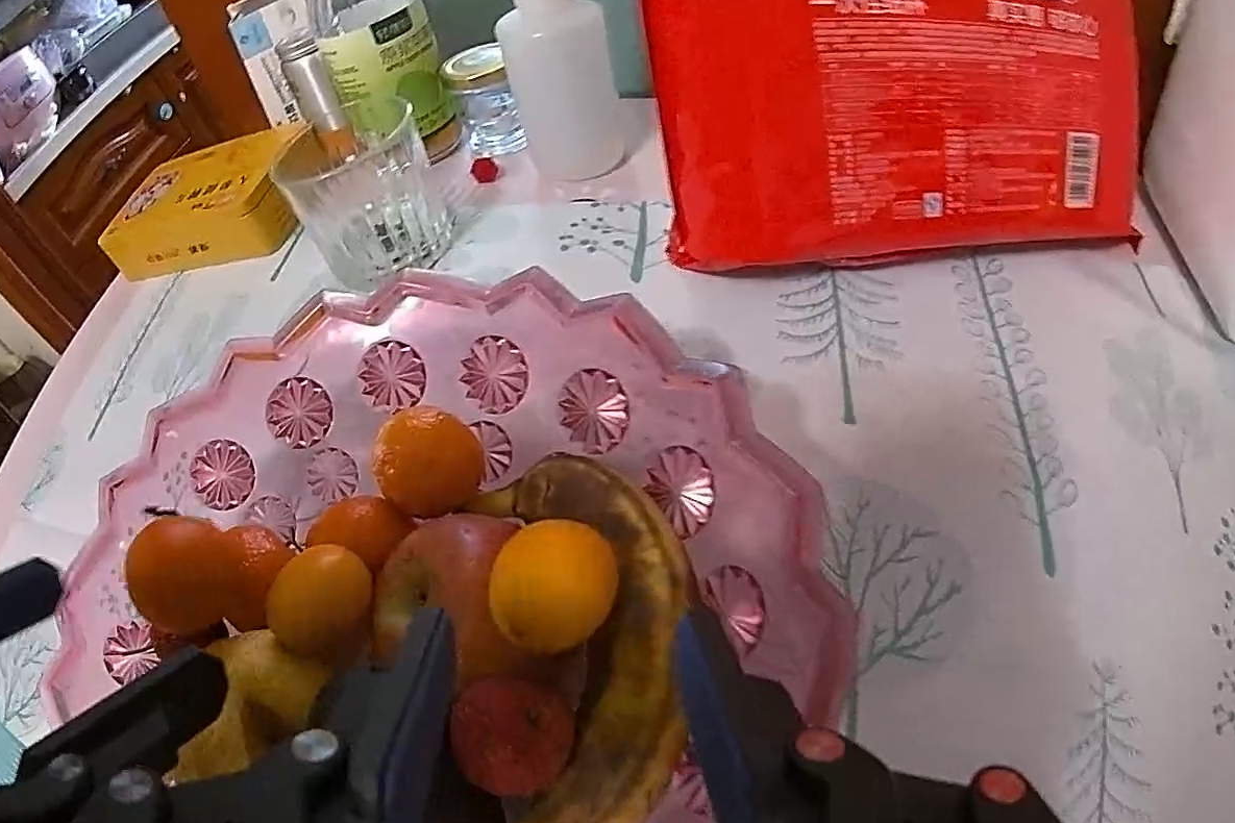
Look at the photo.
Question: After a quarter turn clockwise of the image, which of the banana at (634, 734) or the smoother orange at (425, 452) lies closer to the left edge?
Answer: the banana

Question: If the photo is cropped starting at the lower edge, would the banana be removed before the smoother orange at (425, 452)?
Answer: yes

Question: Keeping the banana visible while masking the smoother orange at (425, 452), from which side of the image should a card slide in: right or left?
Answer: left

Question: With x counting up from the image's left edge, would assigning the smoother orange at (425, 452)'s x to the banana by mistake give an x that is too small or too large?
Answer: too small

